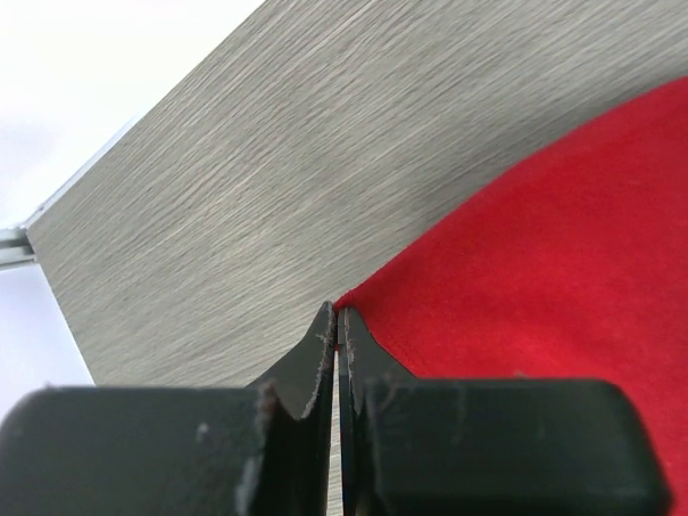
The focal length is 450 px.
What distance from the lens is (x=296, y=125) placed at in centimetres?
25.9

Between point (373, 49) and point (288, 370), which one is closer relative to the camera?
point (288, 370)

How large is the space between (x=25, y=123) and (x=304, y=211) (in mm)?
195

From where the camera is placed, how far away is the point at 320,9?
0.787ft

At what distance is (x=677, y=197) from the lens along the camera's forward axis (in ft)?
0.585

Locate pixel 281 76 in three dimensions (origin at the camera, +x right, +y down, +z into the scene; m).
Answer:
(-0.036, -0.104, 0.257)

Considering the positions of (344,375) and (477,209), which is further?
(477,209)

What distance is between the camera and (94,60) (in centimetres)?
26.5

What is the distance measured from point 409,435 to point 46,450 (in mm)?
25

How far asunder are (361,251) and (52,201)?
0.929ft

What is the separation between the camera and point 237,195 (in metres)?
0.286

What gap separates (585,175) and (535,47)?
2.47 inches

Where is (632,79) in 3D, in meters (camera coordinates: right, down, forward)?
(0.121, -0.075, 0.184)

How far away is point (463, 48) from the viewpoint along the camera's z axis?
0.211m

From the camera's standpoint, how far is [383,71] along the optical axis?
0.230 m

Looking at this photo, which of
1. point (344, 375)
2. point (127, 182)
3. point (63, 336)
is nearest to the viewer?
point (344, 375)

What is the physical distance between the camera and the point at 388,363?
0.094m

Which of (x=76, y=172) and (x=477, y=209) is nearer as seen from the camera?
(x=477, y=209)

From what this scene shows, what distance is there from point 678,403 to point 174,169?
0.313m

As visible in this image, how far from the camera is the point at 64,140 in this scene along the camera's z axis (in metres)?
0.326

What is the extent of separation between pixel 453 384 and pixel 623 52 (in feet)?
0.683

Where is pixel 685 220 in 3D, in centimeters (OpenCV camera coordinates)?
(14.0, -1.5, 17.9)

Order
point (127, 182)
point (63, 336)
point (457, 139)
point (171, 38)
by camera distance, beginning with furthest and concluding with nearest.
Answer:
1. point (63, 336)
2. point (127, 182)
3. point (171, 38)
4. point (457, 139)
